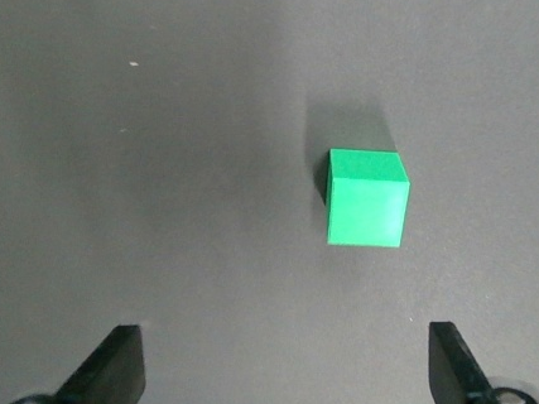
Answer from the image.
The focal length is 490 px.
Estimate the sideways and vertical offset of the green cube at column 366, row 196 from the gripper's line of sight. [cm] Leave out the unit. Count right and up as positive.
[3.2, 4.6]
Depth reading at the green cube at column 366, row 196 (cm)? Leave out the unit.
21.9
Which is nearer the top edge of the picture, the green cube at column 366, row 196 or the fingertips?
the green cube at column 366, row 196
